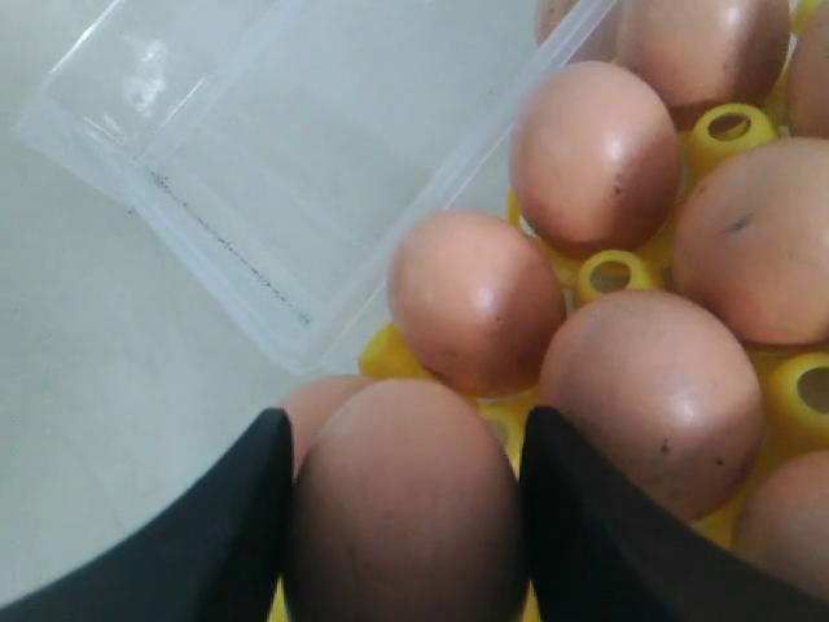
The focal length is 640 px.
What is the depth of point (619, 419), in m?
0.117
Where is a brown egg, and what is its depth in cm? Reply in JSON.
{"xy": [593, 156], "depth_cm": 15.2}
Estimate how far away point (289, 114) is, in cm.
32.8
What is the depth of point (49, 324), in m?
0.345
